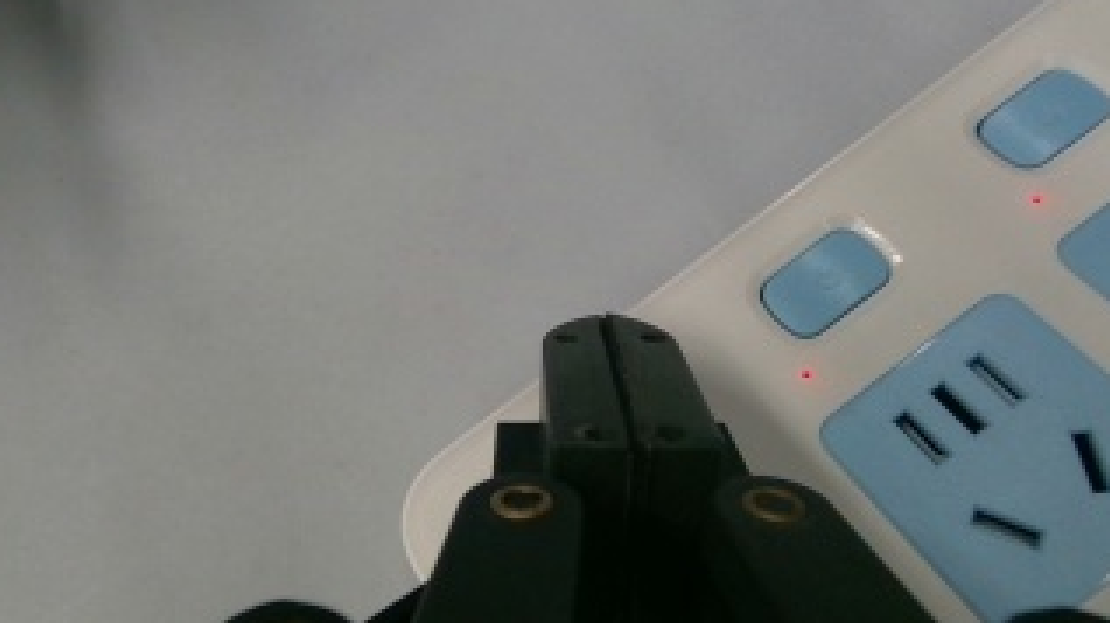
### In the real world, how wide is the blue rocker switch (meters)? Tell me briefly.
I'd estimate 0.010 m.

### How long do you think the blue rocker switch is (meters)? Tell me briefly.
close to 0.018 m

